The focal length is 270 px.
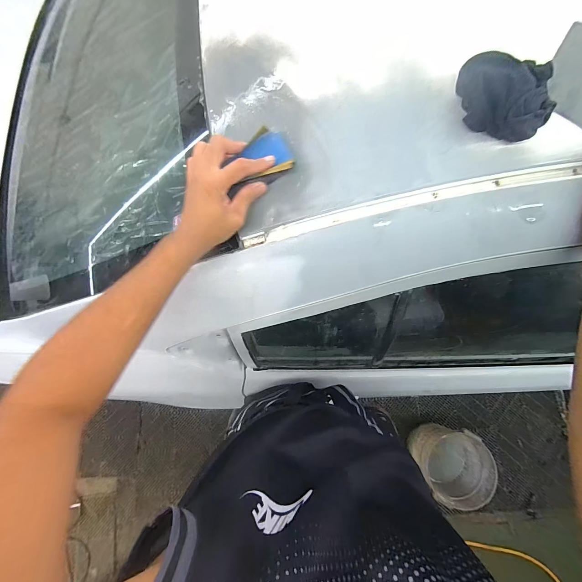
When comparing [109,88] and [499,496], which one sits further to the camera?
[499,496]

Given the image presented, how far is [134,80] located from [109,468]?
178.7cm

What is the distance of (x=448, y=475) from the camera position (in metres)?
1.43

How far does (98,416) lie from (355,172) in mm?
1822

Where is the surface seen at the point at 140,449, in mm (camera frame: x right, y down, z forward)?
(-830, 873, 1492)

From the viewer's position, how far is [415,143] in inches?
13.17

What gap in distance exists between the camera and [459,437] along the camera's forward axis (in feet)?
4.45

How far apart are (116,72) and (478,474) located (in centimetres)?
193.7

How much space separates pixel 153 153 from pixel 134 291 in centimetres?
29.2

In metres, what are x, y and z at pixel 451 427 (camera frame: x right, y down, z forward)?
(0.895, 0.761, 1.509)

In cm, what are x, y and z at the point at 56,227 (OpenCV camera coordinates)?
(-47.7, -12.9, 55.1)

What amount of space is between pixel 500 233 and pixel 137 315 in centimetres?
43.6

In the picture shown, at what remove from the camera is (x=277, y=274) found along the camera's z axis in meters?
0.39

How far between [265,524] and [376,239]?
314mm

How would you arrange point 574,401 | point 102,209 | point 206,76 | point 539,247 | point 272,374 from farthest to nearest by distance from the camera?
point 272,374 → point 102,209 → point 206,76 → point 539,247 → point 574,401

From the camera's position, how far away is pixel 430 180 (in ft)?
1.09

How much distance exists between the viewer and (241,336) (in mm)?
515

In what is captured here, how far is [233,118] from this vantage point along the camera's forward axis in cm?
40.0

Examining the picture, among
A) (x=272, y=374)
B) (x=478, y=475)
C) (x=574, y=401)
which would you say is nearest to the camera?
(x=574, y=401)

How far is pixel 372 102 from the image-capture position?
13.70 inches

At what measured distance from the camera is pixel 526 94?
27.5cm

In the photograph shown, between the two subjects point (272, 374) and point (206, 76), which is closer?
point (206, 76)

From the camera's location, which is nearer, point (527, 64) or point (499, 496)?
point (527, 64)
